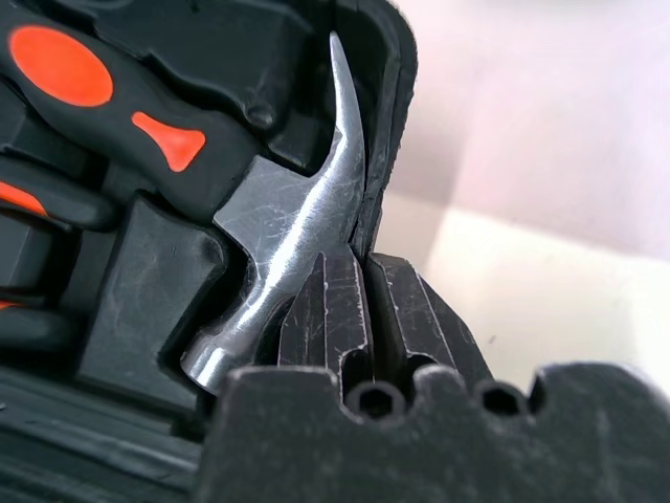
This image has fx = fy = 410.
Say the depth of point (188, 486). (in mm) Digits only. 93
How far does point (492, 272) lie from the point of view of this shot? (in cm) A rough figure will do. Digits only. 16
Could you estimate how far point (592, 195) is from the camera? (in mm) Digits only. 171
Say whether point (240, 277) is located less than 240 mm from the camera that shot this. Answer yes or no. yes
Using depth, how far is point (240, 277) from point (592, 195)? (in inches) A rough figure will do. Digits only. 6
